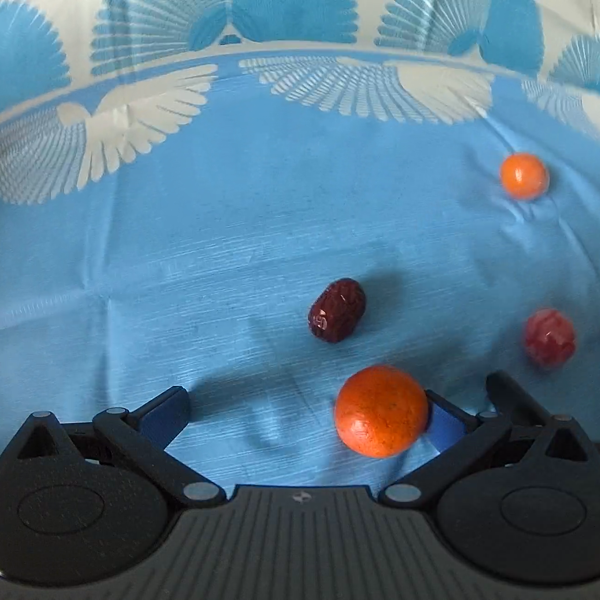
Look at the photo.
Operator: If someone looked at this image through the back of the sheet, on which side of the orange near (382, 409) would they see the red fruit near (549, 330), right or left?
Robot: Left.
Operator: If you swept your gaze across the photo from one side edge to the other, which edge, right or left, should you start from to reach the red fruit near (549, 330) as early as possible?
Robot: Right.
